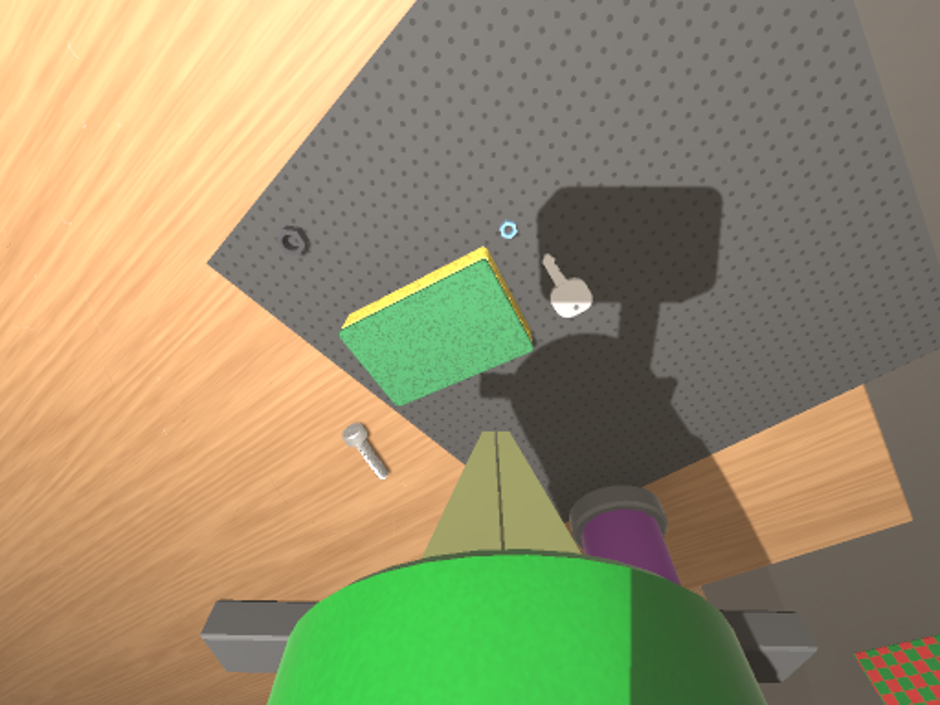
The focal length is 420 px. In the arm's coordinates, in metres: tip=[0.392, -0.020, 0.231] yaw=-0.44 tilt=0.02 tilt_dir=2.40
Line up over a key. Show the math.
Key: pixel (566, 290)
Spot straight below the gripper: (489, 226)
Offset right in the image ≈ 0.054 m
Offset up in the image ≈ -0.041 m
Image right, in the arm's axes = (cos(yaw), sin(yaw)) = (cos(-0.44), sin(-0.44)) = (0.905, -0.426)
Image up, in the arm's axes = (-sin(yaw), cos(yaw)) = (0.426, 0.905)
Move = offset right * image right + offset up * image up = 0.054 * (0.905, -0.426) + (-0.041) * (0.426, 0.905) = (0.031, -0.060) m
Target = tip + move = (0.392, -0.020) + (0.031, -0.060) = (0.423, -0.080) m
Length of the move = sqrt(0.031^2 + (-0.060)^2) = 0.068 m
Already lined up (within 0.02 m)? 0.068 >= 0.02, so no
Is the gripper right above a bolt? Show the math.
Bolt: pixel (357, 437)
Spot straight below the gripper: (489, 226)
Offset right in the image ≈ -0.102 m
Offset up in the image ≈ -0.173 m
Image right, in the arm's axes = (cos(yaw), sin(yaw)) = (cos(-0.44), sin(-0.44)) = (0.905, -0.426)
Image up, in the arm's axes = (-sin(yaw), cos(yaw)) = (0.426, 0.905)
Move = offset right * image right + offset up * image up = -0.102 * (0.905, -0.426) + (-0.173) * (0.426, 0.905) = (-0.166, -0.113) m
Target = tip + move = (0.392, -0.020) + (-0.166, -0.113) = (0.226, -0.133) m
Length of the move = sqrt((-0.166)^2 + (-0.113)^2) = 0.201 m
Lined up (within 0.02 m)? 0.201 >= 0.02, so no
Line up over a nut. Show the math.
Nut: pixel (287, 245)
Spot straight below the gripper: (489, 226)
Offset right in the image ≈ -0.129 m
Offset up in the image ≈ -0.014 m
Image right, in the arm's axes = (cos(yaw), sin(yaw)) = (cos(-0.44), sin(-0.44)) = (0.905, -0.426)
Image up, in the arm's axes = (-sin(yaw), cos(yaw)) = (0.426, 0.905)
Move = offset right * image right + offset up * image up = -0.129 * (0.905, -0.426) + (-0.014) * (0.426, 0.905) = (-0.123, 0.042) m
Target = tip + move = (0.392, -0.020) + (-0.123, 0.042) = (0.269, 0.022) m
Length of the move = sqrt((-0.123)^2 + 0.042^2) = 0.130 m
Already lined up (within 0.02 m)? 0.130 >= 0.02, so no
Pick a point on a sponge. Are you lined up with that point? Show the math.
Sponge: pixel (439, 329)
Spot straight below the gripper: (489, 226)
Offset right in the image ≈ -0.030 m
Offset up in the image ≈ -0.061 m
Image right, in the arm's axes = (cos(yaw), sin(yaw)) = (cos(-0.44), sin(-0.44)) = (0.905, -0.426)
Image up, in the arm's axes = (-sin(yaw), cos(yaw)) = (0.426, 0.905)
Move = offset right * image right + offset up * image up = -0.030 * (0.905, -0.426) + (-0.061) * (0.426, 0.905) = (-0.053, -0.042) m
Target = tip + move = (0.392, -0.020) + (-0.053, -0.042) = (0.339, -0.062) m
Length of the move = sqrt((-0.053)^2 + (-0.042)^2) = 0.068 m
Lined up (within 0.02 m)? 0.068 >= 0.02, so no
